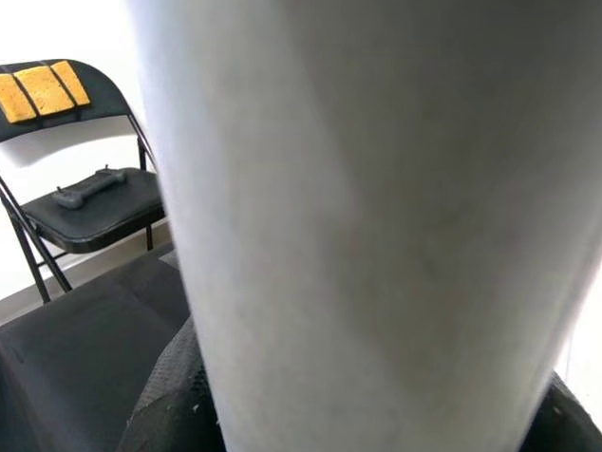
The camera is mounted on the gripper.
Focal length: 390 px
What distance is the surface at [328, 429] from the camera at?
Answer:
6.1 centimetres, roughly.
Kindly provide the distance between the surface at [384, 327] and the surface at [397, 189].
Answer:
Somewhere around 1.9 centimetres.
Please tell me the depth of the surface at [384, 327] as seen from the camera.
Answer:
It's about 5.3 centimetres away.
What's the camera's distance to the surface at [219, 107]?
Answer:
The depth is 5.4 centimetres.
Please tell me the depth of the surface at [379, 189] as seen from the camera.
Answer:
The camera is 4.8 centimetres from the surface at [379, 189].
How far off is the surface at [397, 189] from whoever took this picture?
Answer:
Looks like 4.8 centimetres.
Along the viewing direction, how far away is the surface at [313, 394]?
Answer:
Approximately 5.8 centimetres.
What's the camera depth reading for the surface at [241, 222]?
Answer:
It's about 5.4 centimetres away.
